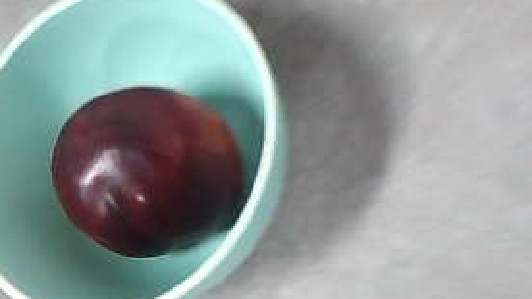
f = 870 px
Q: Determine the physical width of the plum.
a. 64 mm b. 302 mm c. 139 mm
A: a. 64 mm
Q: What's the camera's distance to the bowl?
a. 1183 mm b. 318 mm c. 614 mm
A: b. 318 mm
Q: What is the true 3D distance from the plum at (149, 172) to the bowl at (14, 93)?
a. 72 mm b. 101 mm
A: a. 72 mm
